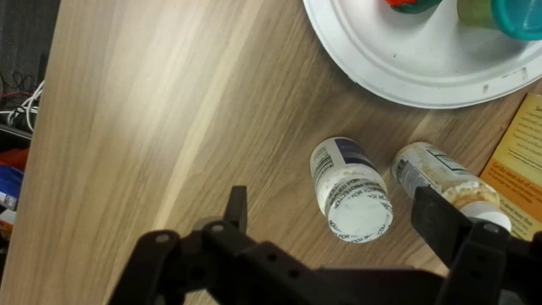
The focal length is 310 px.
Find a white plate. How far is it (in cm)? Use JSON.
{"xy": [432, 62], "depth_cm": 22.8}
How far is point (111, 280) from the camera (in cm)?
32.0
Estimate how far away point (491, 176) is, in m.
0.252
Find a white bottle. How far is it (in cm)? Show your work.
Position in the image: (352, 199)
Edges: (319, 206), (378, 174)
Span in pixels = sqrt((378 - 319)^2 + (206 - 174)^2) = 67 px
Physical span: about 4.3 cm
Distance = focal length * physical span / span in pixels = 310 * 4.3 / 67 = 19.9 cm
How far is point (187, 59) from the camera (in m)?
0.235
